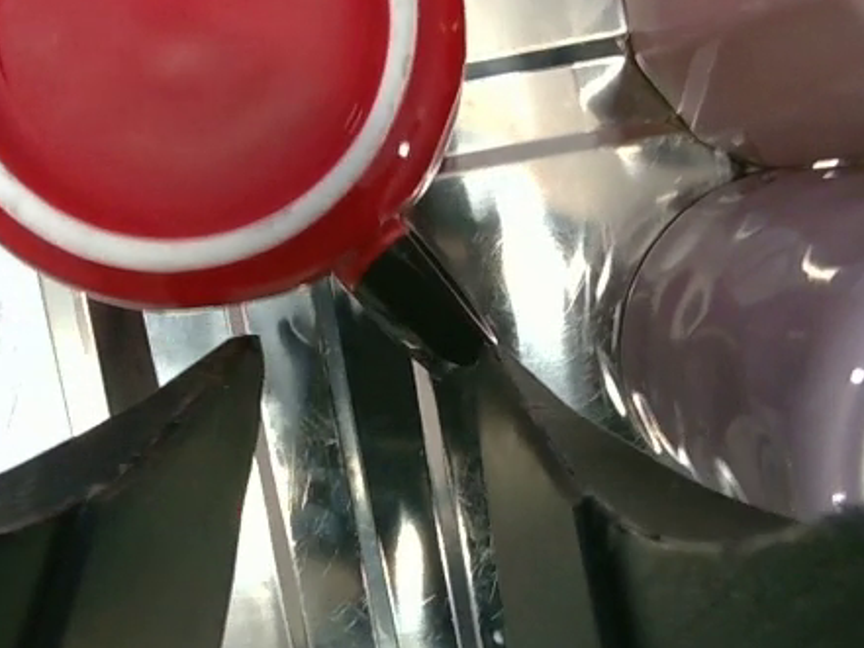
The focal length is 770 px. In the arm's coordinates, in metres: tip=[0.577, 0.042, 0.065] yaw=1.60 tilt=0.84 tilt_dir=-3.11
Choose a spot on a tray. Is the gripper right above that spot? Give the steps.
Tray: pixel (357, 459)
Where the gripper would land: (372, 329)
Offset right in the picture ≈ -0.003 m
Offset up in the picture ≈ -0.033 m
Picture right, in the arm's axes = (cos(yaw), sin(yaw)) = (cos(1.60), sin(1.60)) = (-0.029, 1.000)
Picture up, in the arm's axes = (-sin(yaw), cos(yaw)) = (-1.000, -0.029)
Move = offset right * picture right + offset up * picture up = -0.003 * (-0.029, 1.000) + (-0.033) * (-1.000, -0.029) = (0.033, -0.002) m
Target = tip + move = (0.577, 0.042) + (0.033, -0.002) = (0.610, 0.040) m
Length of the move = sqrt(0.033^2 + (-0.002)^2) = 0.033 m
Lined up (within 0.02 m)? 0.033 >= 0.02, so no
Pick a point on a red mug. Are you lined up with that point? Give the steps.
Red mug: pixel (169, 34)
Where the gripper would land: (372, 329)
Offset right in the picture ≈ -0.025 m
Offset up in the picture ≈ 0.053 m
Picture right, in the arm's axes = (cos(yaw), sin(yaw)) = (cos(1.60), sin(1.60)) = (-0.029, 1.000)
Picture up, in the arm's axes = (-sin(yaw), cos(yaw)) = (-1.000, -0.029)
Move = offset right * picture right + offset up * picture up = -0.025 * (-0.029, 1.000) + 0.053 * (-1.000, -0.029) = (-0.052, -0.027) m
Target = tip + move = (0.577, 0.042) + (-0.052, -0.027) = (0.525, 0.015) m
Length of the move = sqrt((-0.052)^2 + (-0.027)^2) = 0.059 m
Lined up (within 0.02 m)? 0.059 >= 0.02, so no
